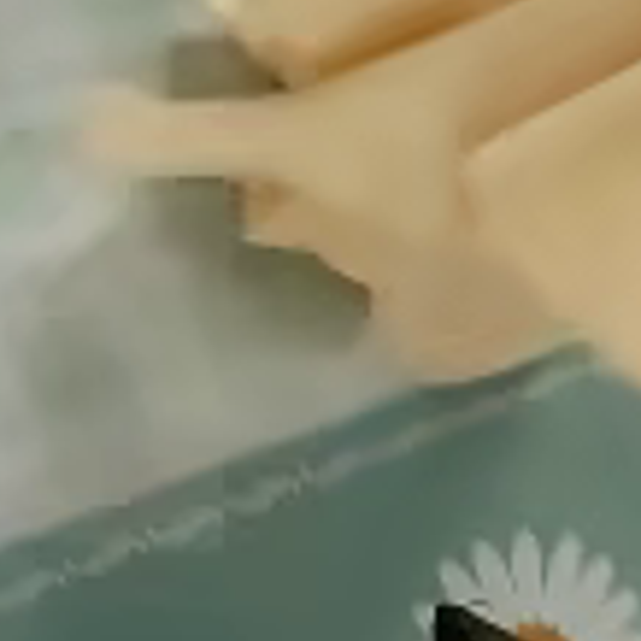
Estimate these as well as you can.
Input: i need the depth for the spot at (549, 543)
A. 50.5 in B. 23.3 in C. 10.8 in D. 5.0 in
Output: B
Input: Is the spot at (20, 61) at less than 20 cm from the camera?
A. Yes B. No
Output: B
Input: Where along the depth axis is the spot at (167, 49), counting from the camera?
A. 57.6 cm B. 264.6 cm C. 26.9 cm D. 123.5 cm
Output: A
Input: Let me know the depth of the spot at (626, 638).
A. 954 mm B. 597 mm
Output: B
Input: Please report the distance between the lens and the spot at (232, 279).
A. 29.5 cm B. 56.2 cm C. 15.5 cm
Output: B
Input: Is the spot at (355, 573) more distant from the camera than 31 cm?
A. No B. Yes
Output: B
